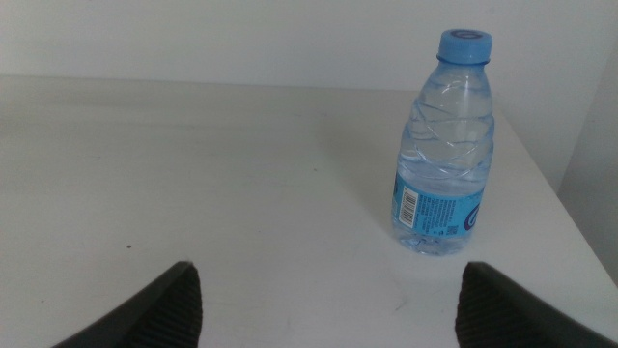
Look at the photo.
**How far past the fingertips, in the pointing direction, is the bottle?**
18.2 cm

**Relative to the hand, does the bottle fall on the left or right?**
right

